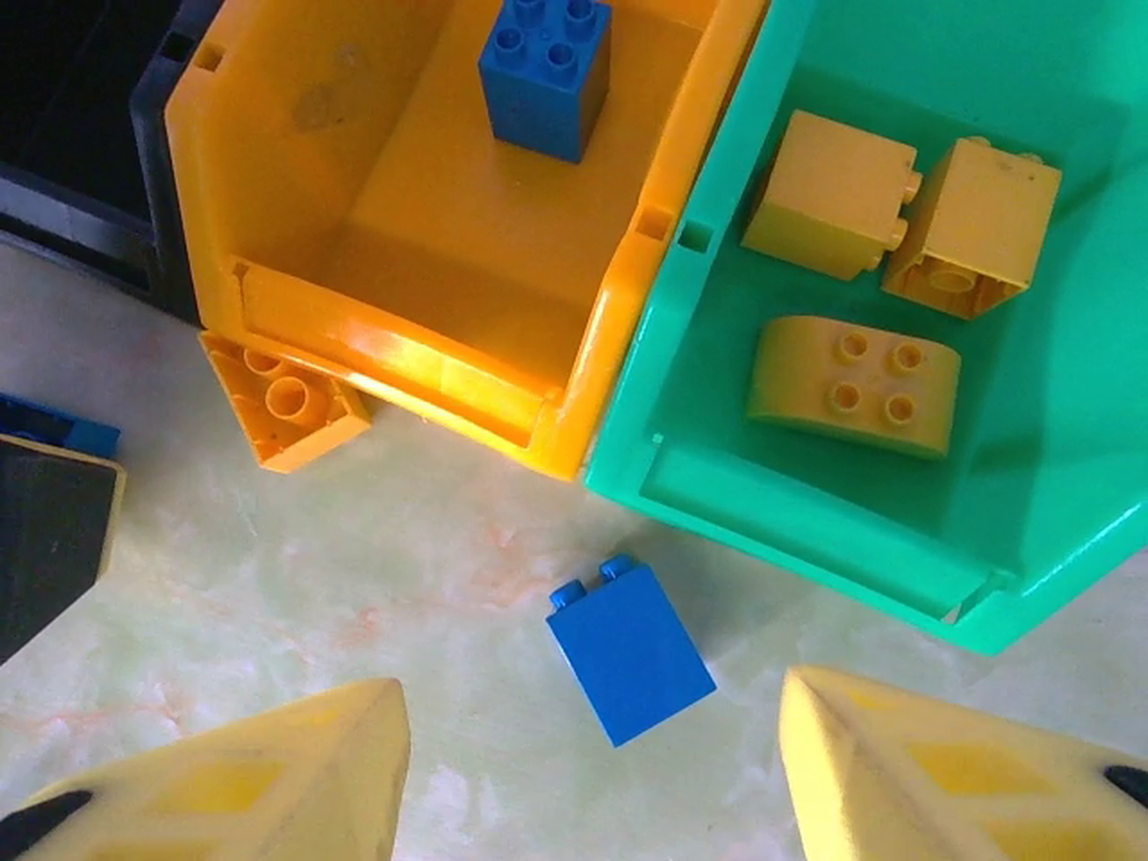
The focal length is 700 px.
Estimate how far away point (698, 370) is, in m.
0.23
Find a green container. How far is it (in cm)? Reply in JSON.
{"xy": [919, 564], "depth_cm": 17.8}
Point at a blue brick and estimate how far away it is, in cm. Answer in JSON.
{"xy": [26, 420], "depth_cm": 21.6}
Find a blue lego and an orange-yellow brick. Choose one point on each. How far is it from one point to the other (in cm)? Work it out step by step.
Blue lego: at (635, 662), depth ~ 18.6 cm
Orange-yellow brick: at (831, 377), depth ~ 20.5 cm
Difference in the image plane ~ 9.7 cm
Depth difference = 20.5 - 18.6 = 1.9 cm
Straight-line distance = sqrt(difference in the image plane**2 + depth difference**2) = sqrt(9.7**2 + 1.9**2) = 9.9 cm
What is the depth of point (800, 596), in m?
0.22
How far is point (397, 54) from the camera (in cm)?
22.7
